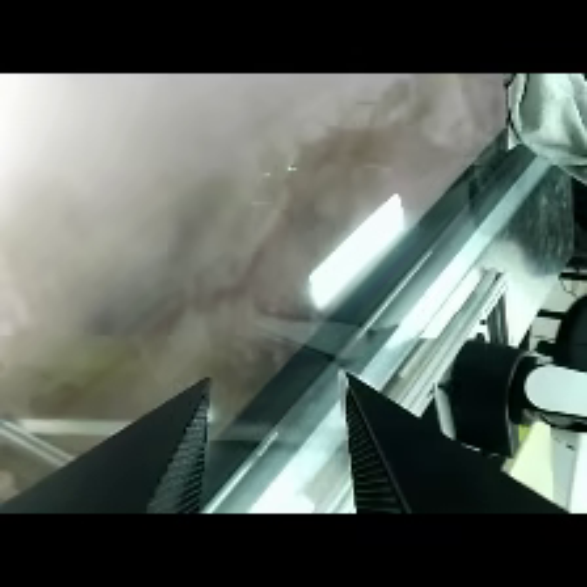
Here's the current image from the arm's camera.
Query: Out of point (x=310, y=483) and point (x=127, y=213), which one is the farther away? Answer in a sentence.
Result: Comparing how far point (x=310, y=483) and point (x=127, y=213) are from the camera, the farther is point (x=310, y=483).
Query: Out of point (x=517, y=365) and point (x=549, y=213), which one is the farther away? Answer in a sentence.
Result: Comparing how far point (x=517, y=365) and point (x=549, y=213) are from the camera, the farther is point (x=549, y=213).
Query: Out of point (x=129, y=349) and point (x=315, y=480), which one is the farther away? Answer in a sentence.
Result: Comparing how far point (x=129, y=349) and point (x=315, y=480) are from the camera, the farther is point (x=315, y=480).
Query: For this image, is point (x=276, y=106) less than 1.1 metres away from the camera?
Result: Yep.
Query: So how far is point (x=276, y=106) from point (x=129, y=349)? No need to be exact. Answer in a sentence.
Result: Point (x=276, y=106) and point (x=129, y=349) are 0.22 metres apart.
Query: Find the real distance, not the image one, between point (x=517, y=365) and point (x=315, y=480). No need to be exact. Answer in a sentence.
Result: Point (x=517, y=365) and point (x=315, y=480) sit about 0.29 metres from each other.
